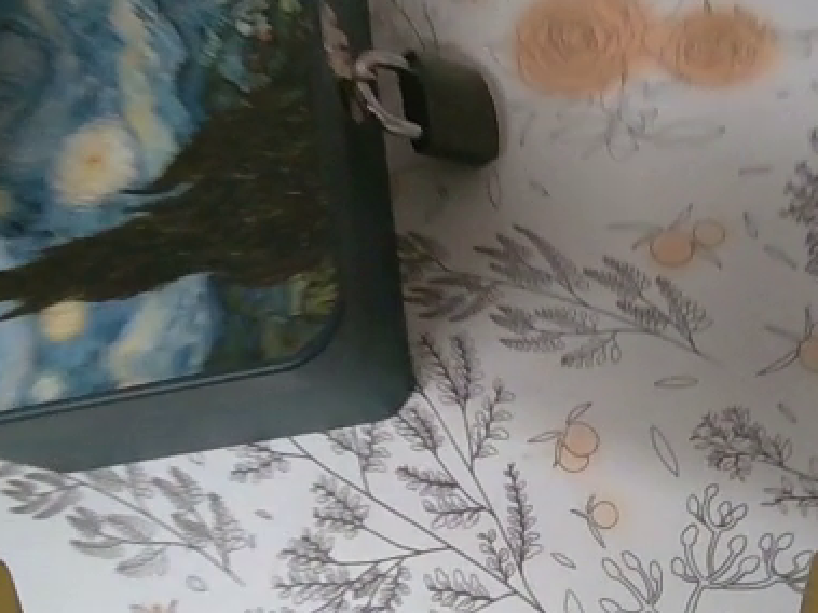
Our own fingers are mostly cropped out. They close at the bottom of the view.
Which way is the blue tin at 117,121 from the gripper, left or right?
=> It's left for the blue tin at 117,121.
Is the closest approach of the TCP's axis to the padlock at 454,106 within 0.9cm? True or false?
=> false
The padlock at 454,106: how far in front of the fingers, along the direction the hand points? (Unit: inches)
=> 6.9in.
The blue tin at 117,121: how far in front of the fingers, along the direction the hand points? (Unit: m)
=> 0.136m forward.
